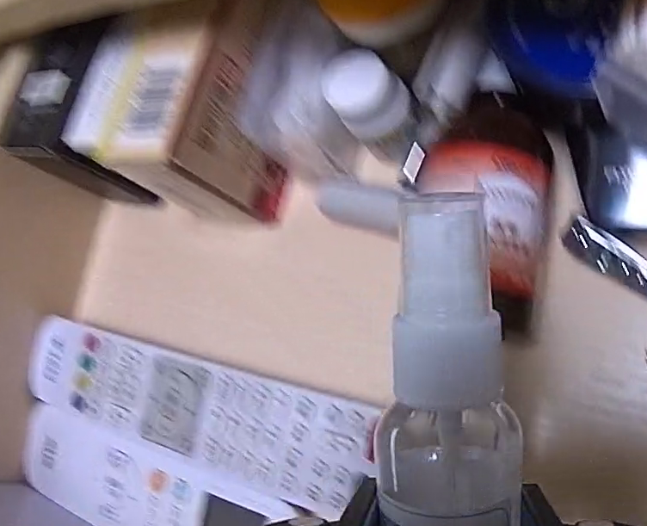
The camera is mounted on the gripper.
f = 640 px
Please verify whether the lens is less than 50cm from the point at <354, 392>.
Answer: Yes
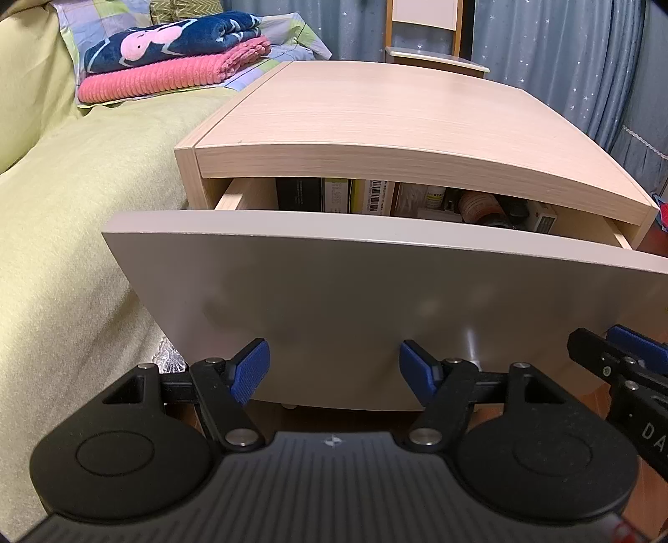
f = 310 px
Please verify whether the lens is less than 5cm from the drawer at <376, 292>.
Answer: No
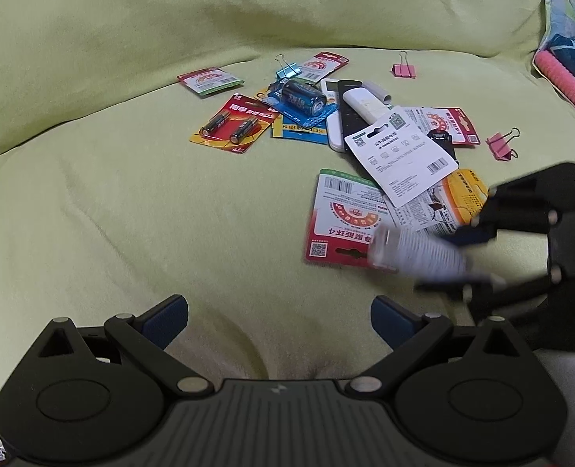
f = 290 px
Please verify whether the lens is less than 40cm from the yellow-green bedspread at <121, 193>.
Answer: Yes
